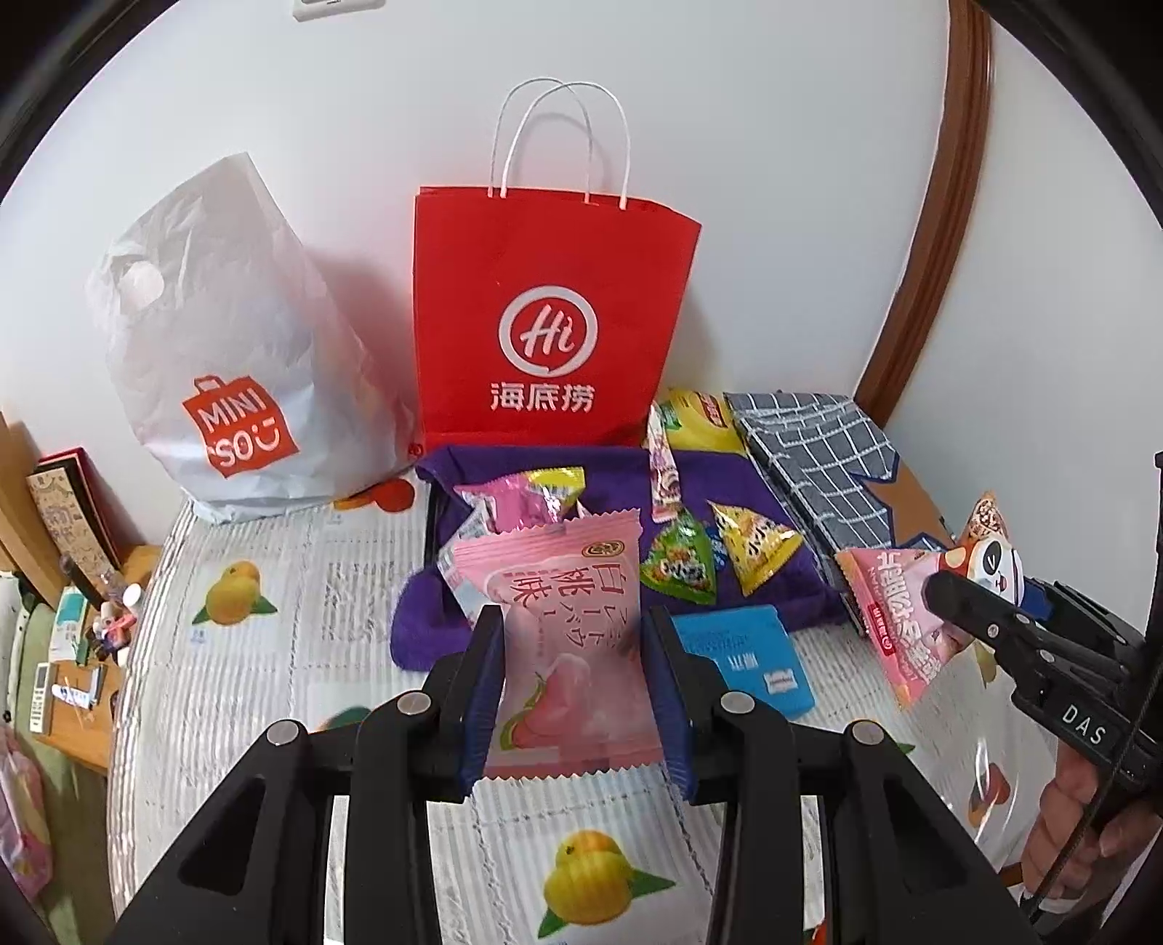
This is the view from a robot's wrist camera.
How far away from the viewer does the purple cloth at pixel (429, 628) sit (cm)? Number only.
27.3
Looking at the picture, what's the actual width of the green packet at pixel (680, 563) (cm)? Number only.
5.7
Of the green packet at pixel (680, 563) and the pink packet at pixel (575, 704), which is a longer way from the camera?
green packet
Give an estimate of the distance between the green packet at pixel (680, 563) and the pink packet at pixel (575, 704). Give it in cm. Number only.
26.4
